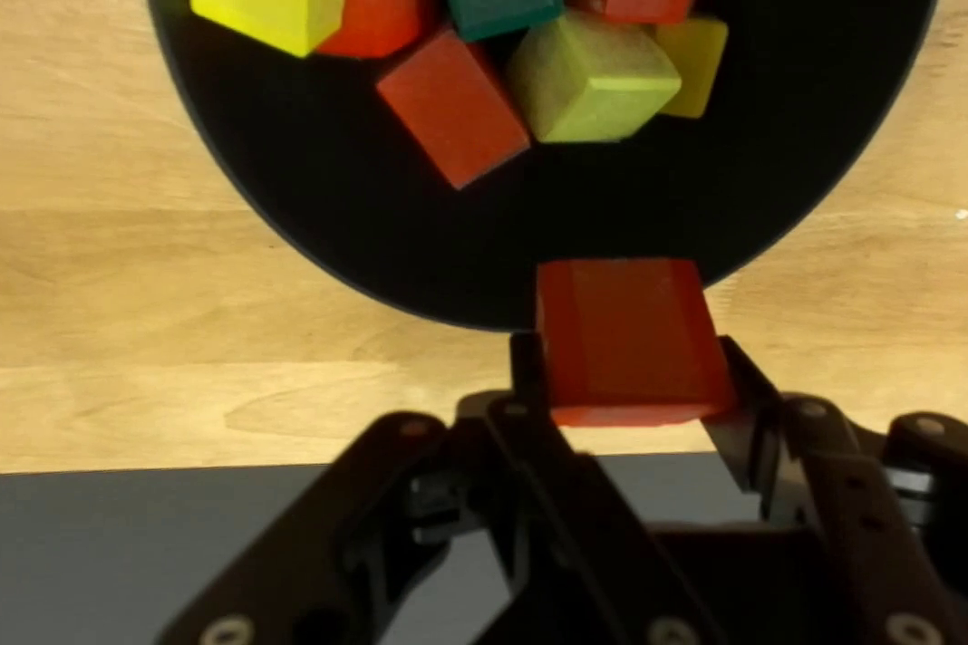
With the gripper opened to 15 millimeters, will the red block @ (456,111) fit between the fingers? no
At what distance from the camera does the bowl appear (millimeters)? around 174 millimeters
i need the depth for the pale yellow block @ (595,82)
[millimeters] around 167 millimeters
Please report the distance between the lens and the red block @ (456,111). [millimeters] around 180 millimeters
